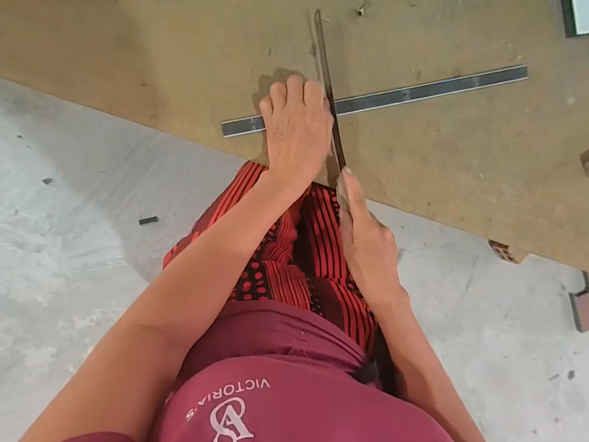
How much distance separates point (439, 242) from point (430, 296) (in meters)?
0.20

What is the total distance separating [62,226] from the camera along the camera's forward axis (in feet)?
2.83

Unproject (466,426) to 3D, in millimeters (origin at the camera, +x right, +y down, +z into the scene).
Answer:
(184, 219, 317)

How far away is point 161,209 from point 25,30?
61.1 centimetres

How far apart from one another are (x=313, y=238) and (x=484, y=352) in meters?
1.03

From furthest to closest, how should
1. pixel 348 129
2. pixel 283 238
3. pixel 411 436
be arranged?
1. pixel 283 238
2. pixel 348 129
3. pixel 411 436

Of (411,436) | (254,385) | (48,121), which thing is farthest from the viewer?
(48,121)

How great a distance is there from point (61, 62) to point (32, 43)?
0.03 m

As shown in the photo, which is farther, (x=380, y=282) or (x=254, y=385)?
(x=380, y=282)

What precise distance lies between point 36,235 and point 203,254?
34.42 inches

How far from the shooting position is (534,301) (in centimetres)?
109.2

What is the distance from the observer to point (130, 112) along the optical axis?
342mm

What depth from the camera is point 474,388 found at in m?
1.12

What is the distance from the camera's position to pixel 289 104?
1.096 ft

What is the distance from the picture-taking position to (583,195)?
0.44 m

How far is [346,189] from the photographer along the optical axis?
356mm

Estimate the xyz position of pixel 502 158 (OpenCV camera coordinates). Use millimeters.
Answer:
(292, -89, 418)

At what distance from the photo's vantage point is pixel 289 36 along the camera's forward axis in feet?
1.20

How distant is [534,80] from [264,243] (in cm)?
43.9

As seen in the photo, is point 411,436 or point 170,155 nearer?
point 411,436

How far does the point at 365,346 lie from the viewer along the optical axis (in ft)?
1.12

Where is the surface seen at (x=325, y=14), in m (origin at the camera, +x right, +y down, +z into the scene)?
(0.038, -0.255, 0.367)

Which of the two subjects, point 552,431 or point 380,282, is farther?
point 552,431
